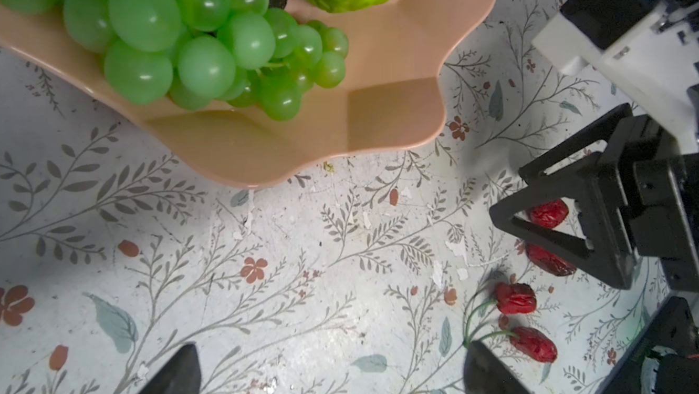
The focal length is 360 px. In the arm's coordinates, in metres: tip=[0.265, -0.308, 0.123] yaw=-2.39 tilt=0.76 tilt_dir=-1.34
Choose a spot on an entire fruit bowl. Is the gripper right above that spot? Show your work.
Entire fruit bowl: pixel (384, 110)
Spot straight below the gripper: (239, 294)
Offset right in the image ~ 0.061 m
Offset up in the image ~ 0.090 m
Image right, in the arm's axes = (cos(yaw), sin(yaw)) = (cos(-2.39), sin(-2.39)) = (-0.731, -0.683)
Image up, in the arm's axes = (-sin(yaw), cos(yaw)) = (0.683, -0.731)
Move = offset right * image right + offset up * image up = 0.061 * (-0.731, -0.683) + 0.090 * (0.683, -0.731) = (0.017, -0.107) m
Target = tip + move = (0.265, -0.308) + (0.017, -0.107) = (0.282, -0.415) m
Distance to move = sqrt(0.017**2 + (-0.107)**2) = 0.108 m
Lined up (within 0.02 m)? 0.108 >= 0.02, so no
